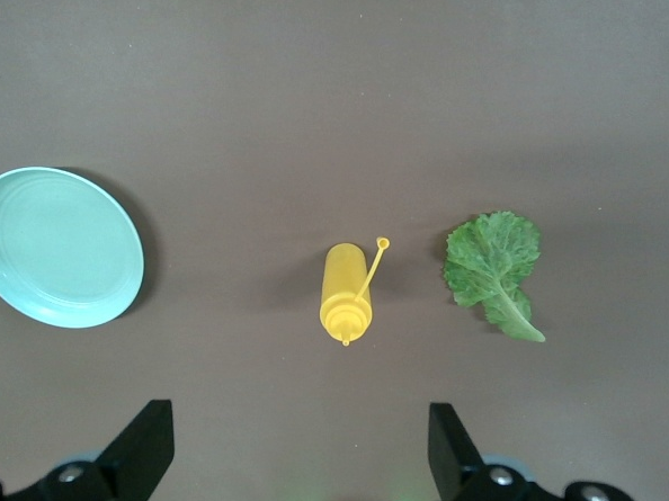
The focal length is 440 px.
Judging by the camera image, is 'the gripper is not to the right of the lettuce leaf near x=491, y=269' true or false? Answer: True.
If tape were laid horizontally from the left edge of the picture, which would it reach only using more tape, the lettuce leaf near x=491, y=269 or the yellow squeeze bottle near x=348, y=292? Answer: The lettuce leaf.
